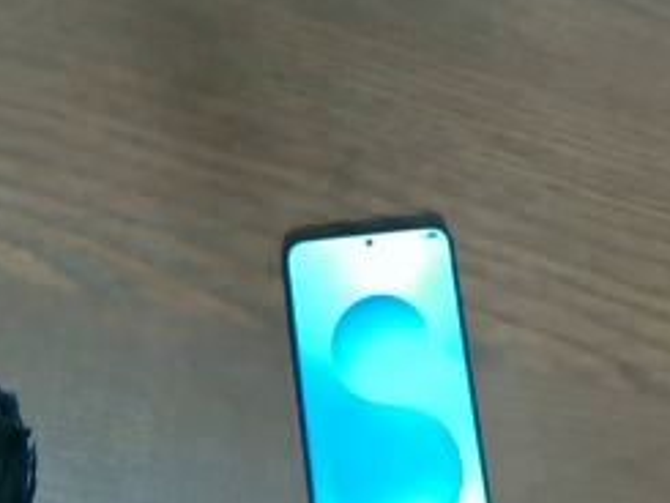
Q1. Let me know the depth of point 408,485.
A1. 37.4 centimetres

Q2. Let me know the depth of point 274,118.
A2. 39.3 centimetres

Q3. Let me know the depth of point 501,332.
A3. 40.1 centimetres

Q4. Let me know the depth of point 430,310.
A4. 38.6 centimetres

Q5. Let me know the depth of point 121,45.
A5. 38.3 centimetres

